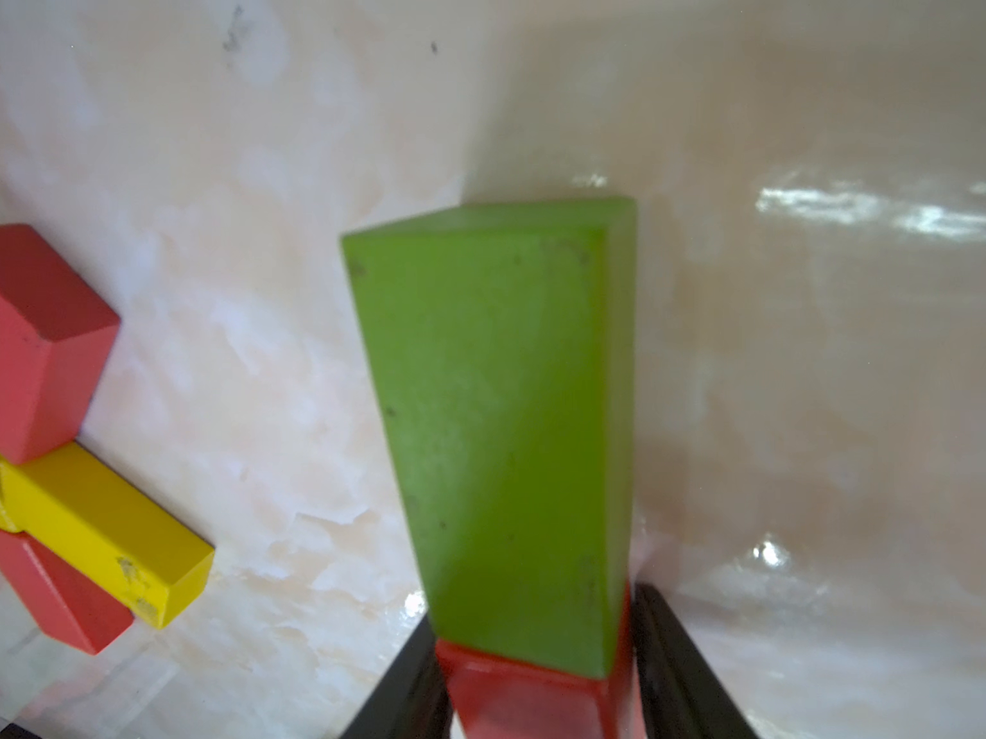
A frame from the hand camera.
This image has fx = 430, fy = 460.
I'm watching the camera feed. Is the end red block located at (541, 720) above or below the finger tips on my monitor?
below
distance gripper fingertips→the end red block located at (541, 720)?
approximately 2cm
